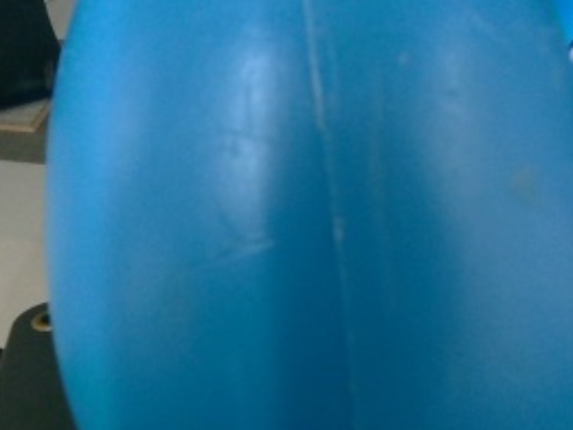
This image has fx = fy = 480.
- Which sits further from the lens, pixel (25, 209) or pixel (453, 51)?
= pixel (25, 209)
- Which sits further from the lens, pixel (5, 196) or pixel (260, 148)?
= pixel (5, 196)
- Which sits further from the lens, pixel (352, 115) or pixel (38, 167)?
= pixel (38, 167)
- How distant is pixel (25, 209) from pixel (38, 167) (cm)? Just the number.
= 14.7
